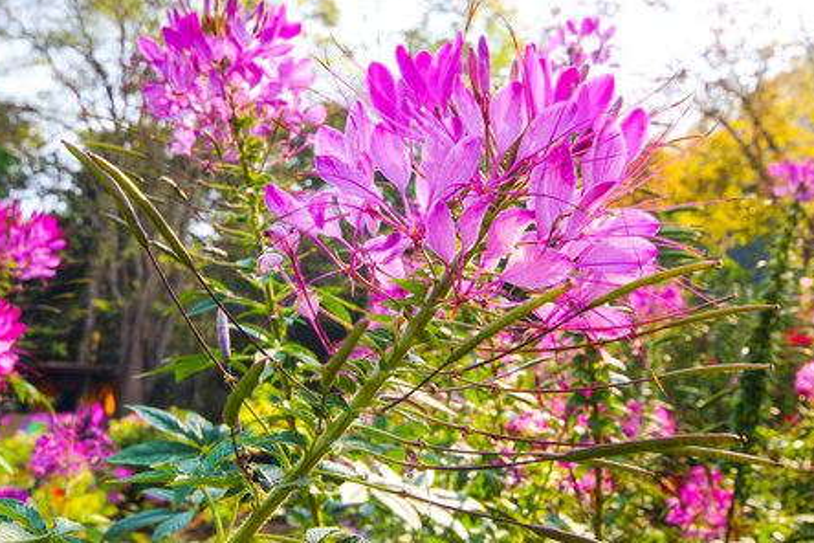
What's the camera depth reading for the flower cluster seen at column 479, row 188?
0.293 m
How far is the blurred pink flower seen at column 228, row 77 from where the picture was taken?
0.552 m
Does the green leaf seen at column 153, row 454 sit beyond the 0.8 m mark from the camera?
no
How far does the camera sit from point column 613, row 217?
0.305 m
